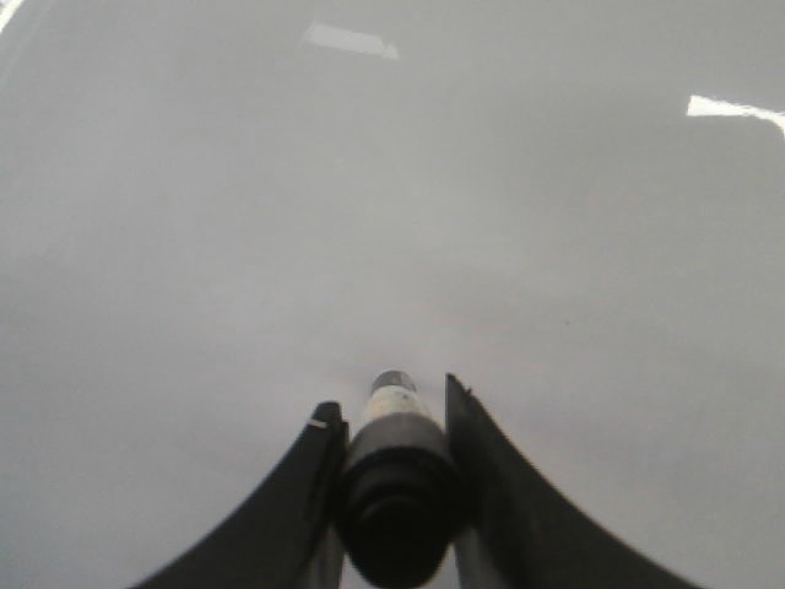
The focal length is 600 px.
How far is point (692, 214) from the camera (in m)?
0.198
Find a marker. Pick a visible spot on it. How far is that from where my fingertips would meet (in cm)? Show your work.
Where the fingertips would meet: at (404, 446), depth ≈ 11.7 cm
Marker: at (395, 480), depth ≈ 8.6 cm
Ahead = object depth - fingertip depth = 8.6 - 11.7 = -3.1 cm
Right of the fingertips ≈ -0.2 cm
Down from the fingertips ≈ -0.4 cm
Total distance = sqrt(ahead^2 + right^2 + down^2) = sqrt((-3.1)^2 + (-0.2)^2 + (-0.4)^2) = 3.1 cm
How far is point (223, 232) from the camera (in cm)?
23.9
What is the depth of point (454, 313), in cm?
21.2
